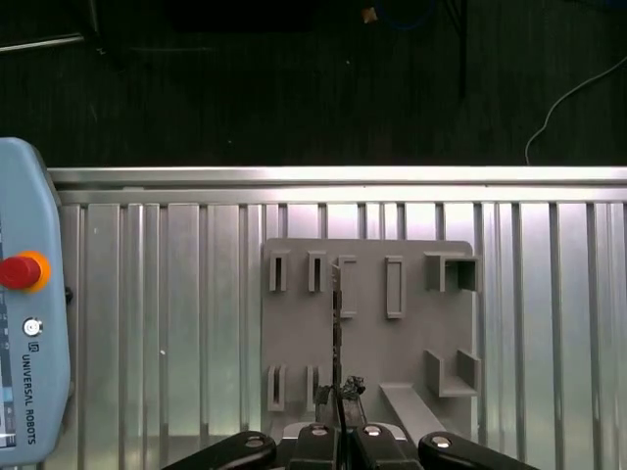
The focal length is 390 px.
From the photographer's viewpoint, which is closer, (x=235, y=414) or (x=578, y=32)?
(x=235, y=414)

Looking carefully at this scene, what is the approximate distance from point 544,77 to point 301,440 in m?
1.474

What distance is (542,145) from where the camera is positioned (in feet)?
4.021

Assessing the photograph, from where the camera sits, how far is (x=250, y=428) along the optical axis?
15.02 inches

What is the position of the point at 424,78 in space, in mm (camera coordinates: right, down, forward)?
(352, -507, 1210)

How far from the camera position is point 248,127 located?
1.188 m

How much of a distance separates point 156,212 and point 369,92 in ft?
3.226

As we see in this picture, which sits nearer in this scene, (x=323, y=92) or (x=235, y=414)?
(x=235, y=414)

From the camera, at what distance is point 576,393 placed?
1.285 feet

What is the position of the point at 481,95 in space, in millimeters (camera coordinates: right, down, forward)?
(536, -459, 1220)

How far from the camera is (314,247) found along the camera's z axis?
0.380 m

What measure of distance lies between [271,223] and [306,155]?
841mm

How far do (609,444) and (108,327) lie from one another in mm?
519

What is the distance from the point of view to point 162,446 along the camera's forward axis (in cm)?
37.9

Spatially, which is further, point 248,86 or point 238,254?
point 248,86

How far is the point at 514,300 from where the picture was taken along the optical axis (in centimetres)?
39.2

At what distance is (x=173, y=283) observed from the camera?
382 mm
